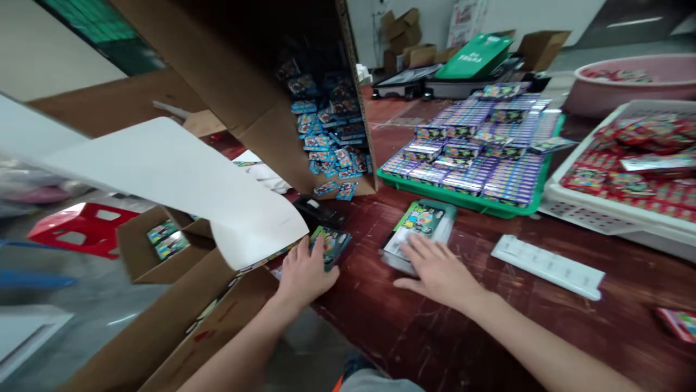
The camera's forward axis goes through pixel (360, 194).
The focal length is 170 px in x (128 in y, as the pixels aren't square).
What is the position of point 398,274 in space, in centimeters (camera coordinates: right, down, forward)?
(8.1, 22.5, 36.6)

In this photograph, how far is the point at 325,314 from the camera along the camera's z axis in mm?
341

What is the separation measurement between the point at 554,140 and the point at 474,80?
79.8 cm

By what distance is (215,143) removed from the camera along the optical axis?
3.819 feet

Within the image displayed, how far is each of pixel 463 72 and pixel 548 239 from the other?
110.6 centimetres

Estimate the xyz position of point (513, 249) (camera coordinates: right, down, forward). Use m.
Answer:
(0.299, 0.144, 0.339)

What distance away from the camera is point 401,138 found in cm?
76.4

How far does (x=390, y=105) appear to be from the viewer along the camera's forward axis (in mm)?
1083

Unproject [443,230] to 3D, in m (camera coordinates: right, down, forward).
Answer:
(0.197, 0.114, 0.412)

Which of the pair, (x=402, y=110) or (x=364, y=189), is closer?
(x=364, y=189)

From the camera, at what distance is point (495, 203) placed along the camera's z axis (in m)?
0.375

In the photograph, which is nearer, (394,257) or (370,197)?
(394,257)

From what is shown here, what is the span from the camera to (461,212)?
17.47 inches

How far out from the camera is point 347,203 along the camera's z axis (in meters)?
0.541

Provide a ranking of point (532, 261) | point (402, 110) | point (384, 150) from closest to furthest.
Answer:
1. point (532, 261)
2. point (384, 150)
3. point (402, 110)

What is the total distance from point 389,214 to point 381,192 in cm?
10.7

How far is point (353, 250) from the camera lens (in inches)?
16.85

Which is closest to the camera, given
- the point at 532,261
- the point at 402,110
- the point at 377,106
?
the point at 532,261

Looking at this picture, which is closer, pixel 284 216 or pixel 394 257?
pixel 394 257

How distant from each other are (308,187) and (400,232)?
1.133 ft

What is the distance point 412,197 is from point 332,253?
0.295 m

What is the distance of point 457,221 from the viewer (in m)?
0.431

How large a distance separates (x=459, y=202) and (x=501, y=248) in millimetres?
148
